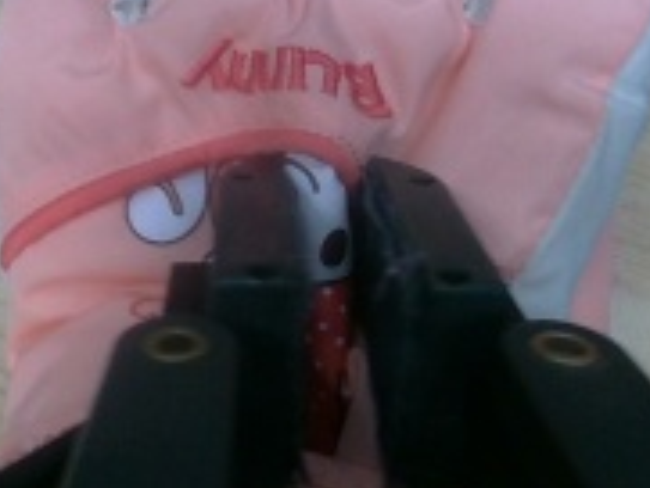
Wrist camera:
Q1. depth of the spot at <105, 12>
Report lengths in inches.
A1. 4.4 inches

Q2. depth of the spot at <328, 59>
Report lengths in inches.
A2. 4.5 inches

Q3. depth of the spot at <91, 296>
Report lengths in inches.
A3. 3.7 inches

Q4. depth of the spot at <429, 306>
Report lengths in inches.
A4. 3.0 inches

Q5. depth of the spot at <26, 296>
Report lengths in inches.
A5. 3.8 inches

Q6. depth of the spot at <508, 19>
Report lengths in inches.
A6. 4.7 inches

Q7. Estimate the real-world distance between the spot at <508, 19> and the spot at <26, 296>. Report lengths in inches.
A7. 3.2 inches

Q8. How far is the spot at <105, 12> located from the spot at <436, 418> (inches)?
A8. 2.9 inches

